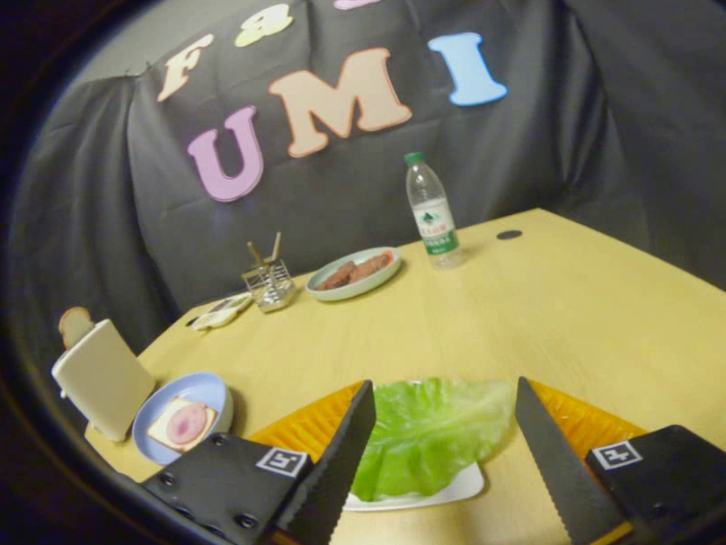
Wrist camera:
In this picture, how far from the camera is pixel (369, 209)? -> 86.6 cm
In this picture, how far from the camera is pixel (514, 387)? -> 19.8 cm
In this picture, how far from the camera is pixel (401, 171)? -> 80.8 cm
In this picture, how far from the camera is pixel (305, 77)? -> 73.0 cm
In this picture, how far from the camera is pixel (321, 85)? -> 73.6 cm
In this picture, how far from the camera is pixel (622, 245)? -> 33.0 cm
